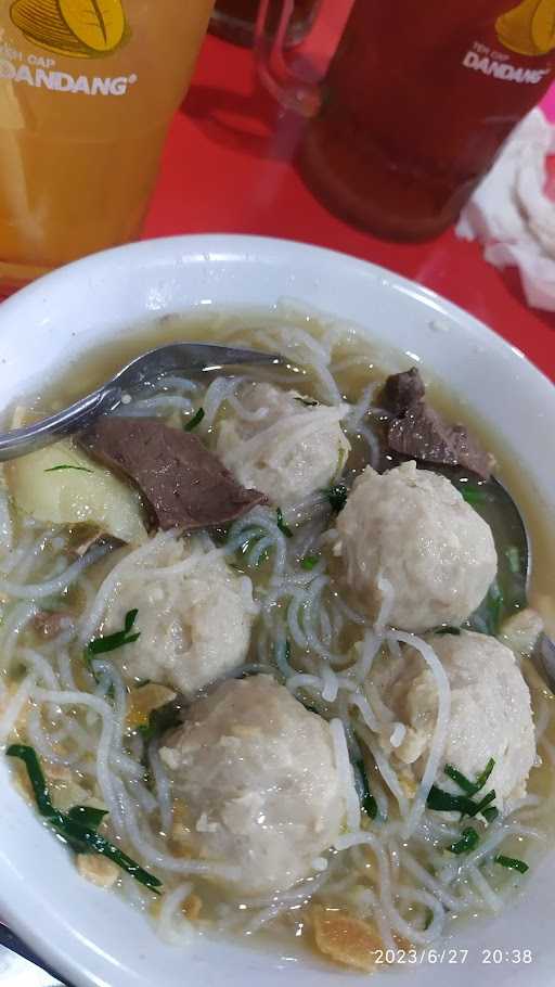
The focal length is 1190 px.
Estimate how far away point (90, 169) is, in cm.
29.8
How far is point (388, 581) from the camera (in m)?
0.271
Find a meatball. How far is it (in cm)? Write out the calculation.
Position in the image: (256, 782)
Edge pixels: (230, 680), (284, 888)
Size in pixels = √((284 − 230)² + (888 − 680)²) = 215 px
Physical size ≈ 4.3 cm
Depth = focal length × physical size ÷ size in pixels = 1190 × 4.3 ÷ 215 = 23.8 cm
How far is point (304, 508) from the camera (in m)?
0.292
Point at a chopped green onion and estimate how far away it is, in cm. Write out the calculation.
Position in the image: (78, 822)
Edge pixels: (5, 752), (158, 893)
Size in pixels = √((158 − 5)² + (893 − 752)²) = 208 px
Physical size ≈ 4.1 cm
Depth = focal length × physical size ÷ size in pixels = 1190 × 4.1 ÷ 208 = 23.5 cm
